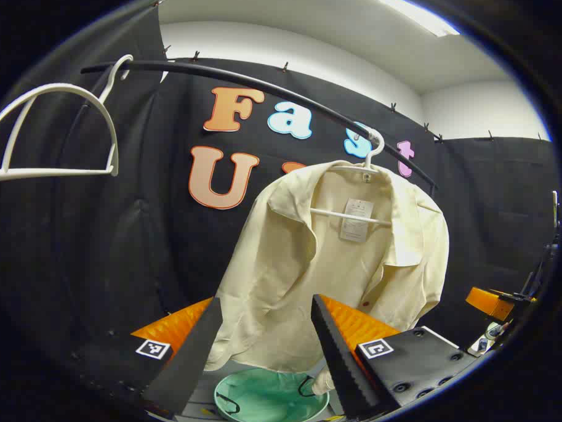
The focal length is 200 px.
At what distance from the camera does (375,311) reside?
6.29 inches

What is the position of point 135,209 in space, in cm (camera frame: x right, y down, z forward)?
(-52.5, -0.7, 57.4)

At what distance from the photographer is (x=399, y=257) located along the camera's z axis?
0.154 m

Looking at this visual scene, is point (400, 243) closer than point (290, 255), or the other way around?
point (400, 243)

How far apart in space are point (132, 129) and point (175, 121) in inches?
7.09

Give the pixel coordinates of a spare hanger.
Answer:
(52, 133)

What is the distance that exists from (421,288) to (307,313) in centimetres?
14.0

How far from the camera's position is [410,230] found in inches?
6.34

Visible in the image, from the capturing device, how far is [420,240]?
0.157m

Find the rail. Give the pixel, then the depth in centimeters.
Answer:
(267,87), 14.2 centimeters

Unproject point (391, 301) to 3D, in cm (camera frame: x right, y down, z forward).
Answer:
(11.3, 10.2, 15.6)

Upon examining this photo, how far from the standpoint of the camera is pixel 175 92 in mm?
565

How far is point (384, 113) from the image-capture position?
0.740 metres

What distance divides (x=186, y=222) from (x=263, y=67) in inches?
32.37

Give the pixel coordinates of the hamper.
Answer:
(270, 398)

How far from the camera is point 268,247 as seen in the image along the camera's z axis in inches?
8.38

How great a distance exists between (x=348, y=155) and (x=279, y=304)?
67.5 centimetres

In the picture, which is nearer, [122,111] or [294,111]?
[122,111]

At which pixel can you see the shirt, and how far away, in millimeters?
(329, 263), 217 millimeters

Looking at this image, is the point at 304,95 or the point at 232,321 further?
the point at 304,95

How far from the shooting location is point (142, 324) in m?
0.570
